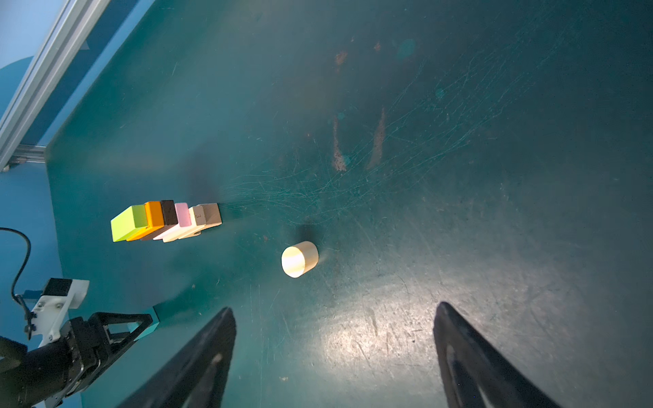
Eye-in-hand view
I need the actual distance from the smooth tan cylinder @ (300,257) to the lime green brick @ (130,223), not the on-screen one. I need it in m.
0.189 m.
How long would the smooth tan cylinder be if I held it up to a ruler in m?
0.041 m.
Planning a pinch grasp on the smooth tan cylinder: how wide is it in m?
0.029 m.
